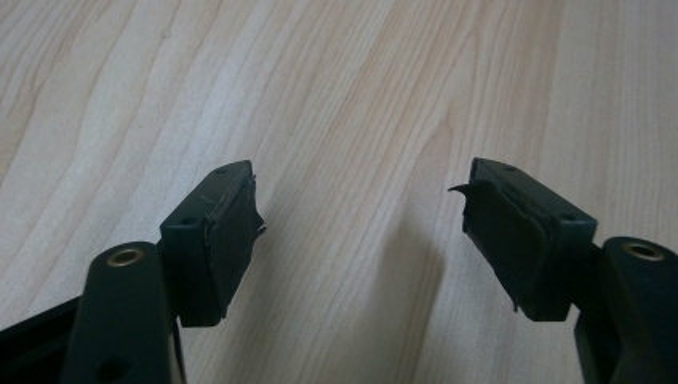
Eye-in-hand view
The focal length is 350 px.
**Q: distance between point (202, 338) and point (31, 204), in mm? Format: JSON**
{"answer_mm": 67}

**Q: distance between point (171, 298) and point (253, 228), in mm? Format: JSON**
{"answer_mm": 40}

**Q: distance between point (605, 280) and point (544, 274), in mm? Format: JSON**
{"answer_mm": 10}

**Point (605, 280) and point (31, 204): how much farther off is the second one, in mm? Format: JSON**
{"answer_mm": 41}

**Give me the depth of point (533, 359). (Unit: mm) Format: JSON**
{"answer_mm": 106}

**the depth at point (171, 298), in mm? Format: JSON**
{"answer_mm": 63}

